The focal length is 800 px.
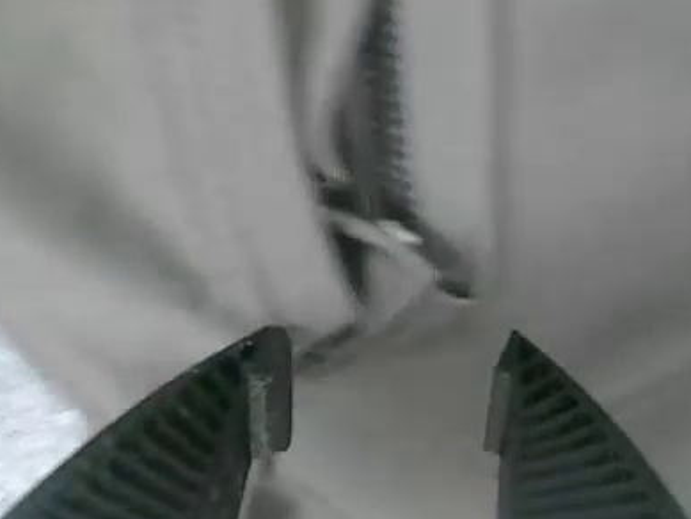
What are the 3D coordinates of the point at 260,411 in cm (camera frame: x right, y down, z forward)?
(-1.3, 2.3, 12.0)

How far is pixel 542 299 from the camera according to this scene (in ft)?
0.44

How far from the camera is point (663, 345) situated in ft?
0.45

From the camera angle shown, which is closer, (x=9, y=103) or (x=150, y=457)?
(x=150, y=457)

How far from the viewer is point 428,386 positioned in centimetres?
14.7

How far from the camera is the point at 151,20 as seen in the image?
0.374ft

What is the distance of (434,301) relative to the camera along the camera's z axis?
0.14 meters

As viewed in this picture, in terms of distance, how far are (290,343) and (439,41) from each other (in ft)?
0.18

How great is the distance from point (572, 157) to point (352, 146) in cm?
3.3

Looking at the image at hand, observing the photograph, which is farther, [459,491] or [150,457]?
[459,491]

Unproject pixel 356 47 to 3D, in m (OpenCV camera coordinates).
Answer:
(0.002, -0.031, 0.115)

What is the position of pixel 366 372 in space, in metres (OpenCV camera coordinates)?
(0.004, 0.020, 0.146)

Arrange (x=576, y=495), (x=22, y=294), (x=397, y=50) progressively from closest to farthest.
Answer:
(x=576, y=495), (x=397, y=50), (x=22, y=294)

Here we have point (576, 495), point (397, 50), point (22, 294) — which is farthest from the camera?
point (22, 294)

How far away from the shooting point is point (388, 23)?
113mm

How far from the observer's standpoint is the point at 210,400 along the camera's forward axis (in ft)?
0.37

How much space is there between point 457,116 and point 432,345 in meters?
0.04

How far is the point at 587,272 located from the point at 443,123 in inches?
1.40

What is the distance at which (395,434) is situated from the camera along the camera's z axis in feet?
0.50

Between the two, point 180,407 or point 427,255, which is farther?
point 427,255

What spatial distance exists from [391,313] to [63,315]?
0.187 ft

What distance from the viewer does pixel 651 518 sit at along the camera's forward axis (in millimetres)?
90

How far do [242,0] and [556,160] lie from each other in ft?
0.17
